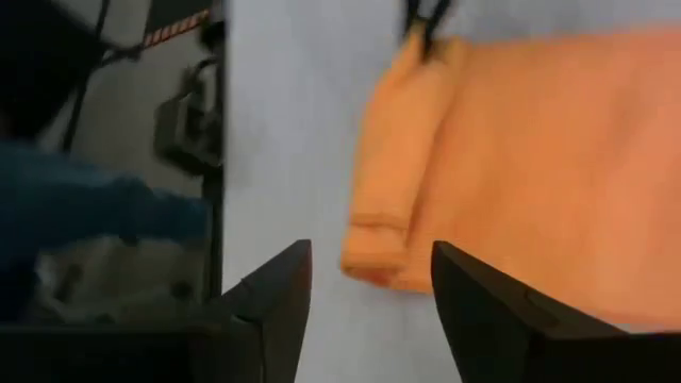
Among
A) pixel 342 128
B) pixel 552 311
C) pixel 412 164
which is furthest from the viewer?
pixel 342 128

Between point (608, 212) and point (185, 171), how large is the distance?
26.9cm

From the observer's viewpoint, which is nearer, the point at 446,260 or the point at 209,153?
the point at 446,260

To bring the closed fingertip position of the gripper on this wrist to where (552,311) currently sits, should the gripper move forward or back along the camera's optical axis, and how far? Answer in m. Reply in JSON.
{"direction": "back", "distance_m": 0.045}

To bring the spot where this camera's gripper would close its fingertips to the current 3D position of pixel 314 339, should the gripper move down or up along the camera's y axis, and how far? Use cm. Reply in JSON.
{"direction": "down", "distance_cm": 6.8}

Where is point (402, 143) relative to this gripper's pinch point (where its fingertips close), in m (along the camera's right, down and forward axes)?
(0.022, -0.046, 0.078)

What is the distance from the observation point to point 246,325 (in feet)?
0.185

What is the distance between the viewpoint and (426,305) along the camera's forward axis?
0.186m

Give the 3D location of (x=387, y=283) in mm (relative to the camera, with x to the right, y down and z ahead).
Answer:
(25, 51, 194)

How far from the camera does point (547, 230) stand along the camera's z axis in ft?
0.584

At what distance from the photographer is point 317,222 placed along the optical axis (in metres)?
0.226

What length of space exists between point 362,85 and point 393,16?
62 mm

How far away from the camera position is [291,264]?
85 millimetres

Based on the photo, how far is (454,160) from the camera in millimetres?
207

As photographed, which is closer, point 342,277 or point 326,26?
point 342,277

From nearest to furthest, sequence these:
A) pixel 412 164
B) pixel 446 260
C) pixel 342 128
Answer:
pixel 446 260, pixel 412 164, pixel 342 128

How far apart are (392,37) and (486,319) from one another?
0.759 feet

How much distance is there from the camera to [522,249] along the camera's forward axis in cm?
17.9

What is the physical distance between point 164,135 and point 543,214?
0.243 meters

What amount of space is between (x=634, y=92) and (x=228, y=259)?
0.870 ft

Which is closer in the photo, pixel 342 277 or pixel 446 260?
pixel 446 260

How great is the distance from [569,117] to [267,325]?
0.204m

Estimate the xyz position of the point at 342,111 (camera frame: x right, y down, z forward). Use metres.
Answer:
(-0.001, -0.059, 0.249)

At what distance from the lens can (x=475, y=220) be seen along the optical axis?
0.627ft

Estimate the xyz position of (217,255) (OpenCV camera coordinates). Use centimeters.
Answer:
(-8.9, 4.5, 24.6)

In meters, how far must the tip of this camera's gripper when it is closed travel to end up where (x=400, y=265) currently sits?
0.071

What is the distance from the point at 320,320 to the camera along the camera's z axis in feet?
0.668
